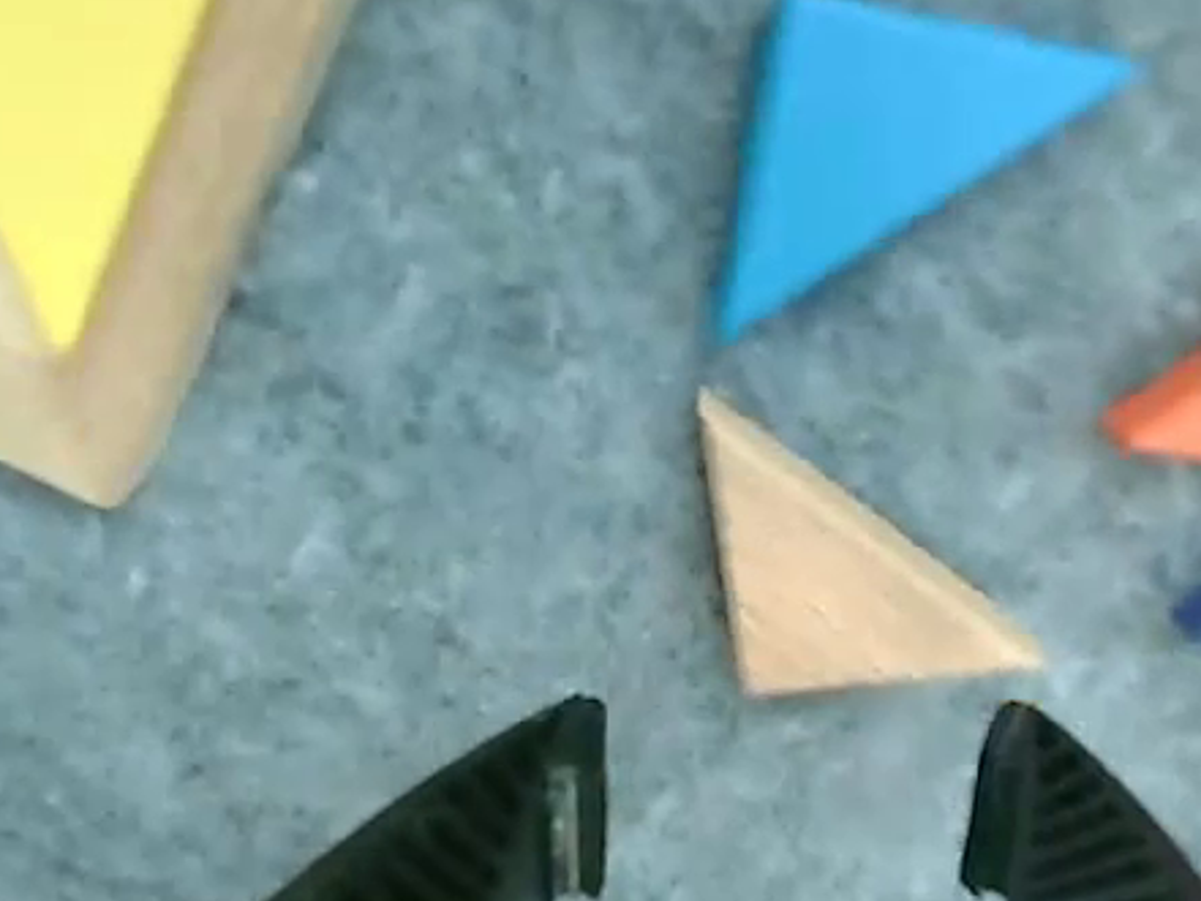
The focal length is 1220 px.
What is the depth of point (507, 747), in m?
0.11
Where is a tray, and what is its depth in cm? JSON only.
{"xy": [216, 219], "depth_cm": 12.0}
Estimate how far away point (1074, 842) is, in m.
0.10
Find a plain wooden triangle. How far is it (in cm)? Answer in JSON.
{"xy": [842, 586], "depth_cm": 13.3}
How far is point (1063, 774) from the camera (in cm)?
10.9
